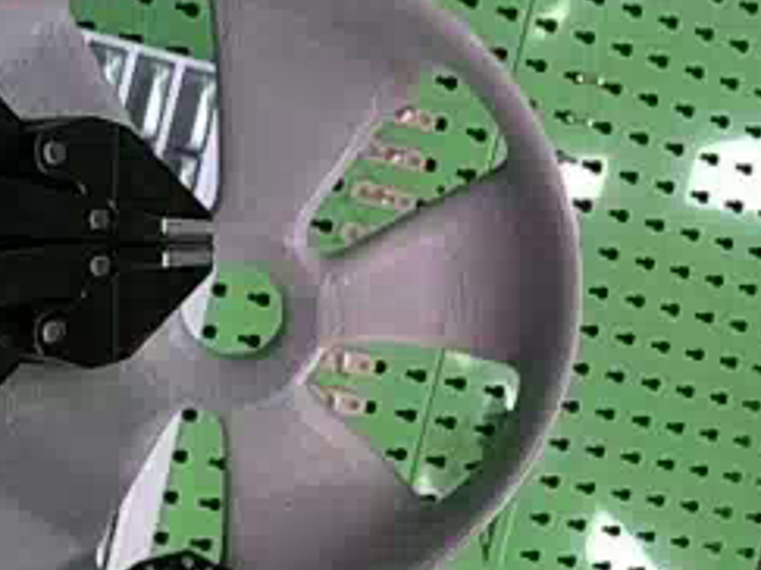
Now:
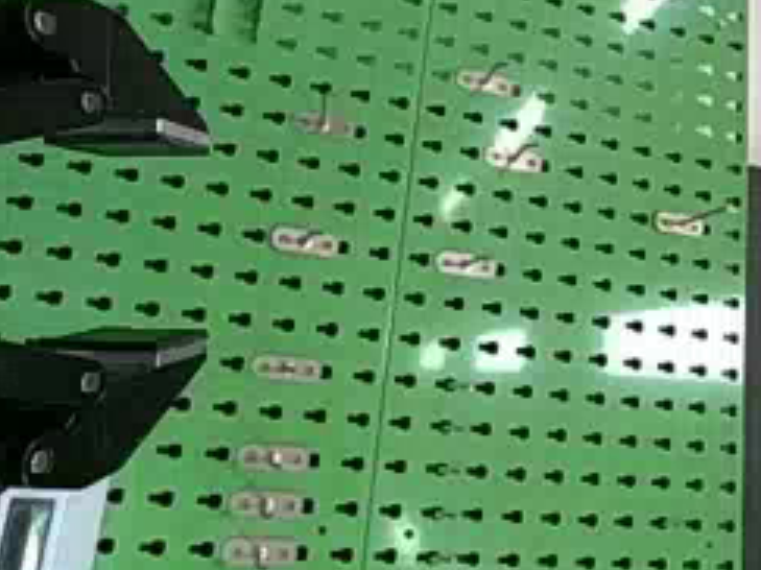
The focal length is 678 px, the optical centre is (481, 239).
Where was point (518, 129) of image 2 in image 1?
out of view
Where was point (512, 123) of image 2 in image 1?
out of view
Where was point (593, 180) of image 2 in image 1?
out of view
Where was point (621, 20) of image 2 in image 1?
out of view
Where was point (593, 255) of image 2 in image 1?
out of view
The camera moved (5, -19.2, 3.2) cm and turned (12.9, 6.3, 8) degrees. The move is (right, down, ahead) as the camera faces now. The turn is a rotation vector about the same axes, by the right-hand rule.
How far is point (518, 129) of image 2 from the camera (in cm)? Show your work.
Match in image 1: out of view, so can't triangulate
Depth by eye ≈ 91.3 cm
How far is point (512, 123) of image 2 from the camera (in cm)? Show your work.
Match in image 1: out of view, so can't triangulate
Depth by eye ≈ 92.2 cm
